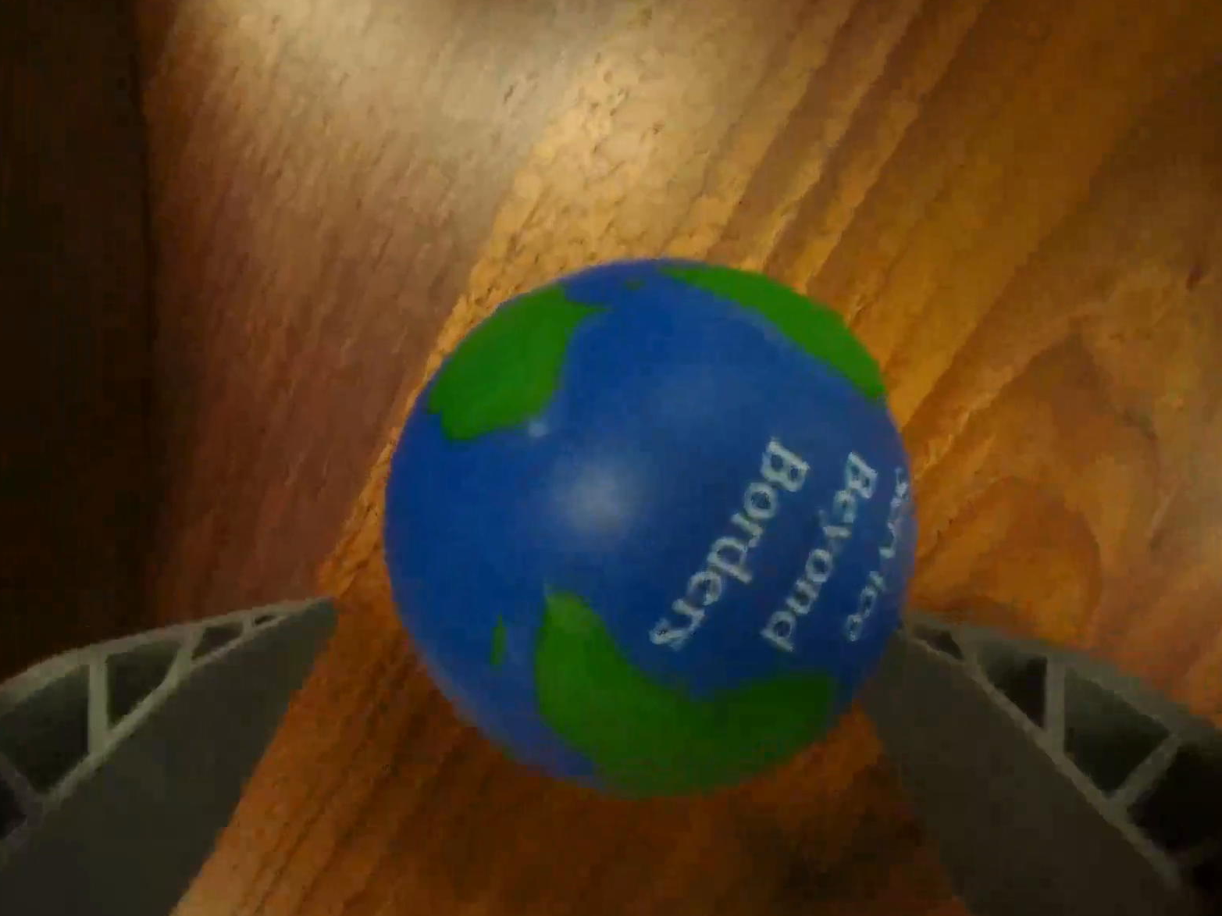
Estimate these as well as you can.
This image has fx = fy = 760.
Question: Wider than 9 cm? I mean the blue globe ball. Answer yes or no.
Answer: no

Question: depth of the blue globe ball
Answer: ~7 cm

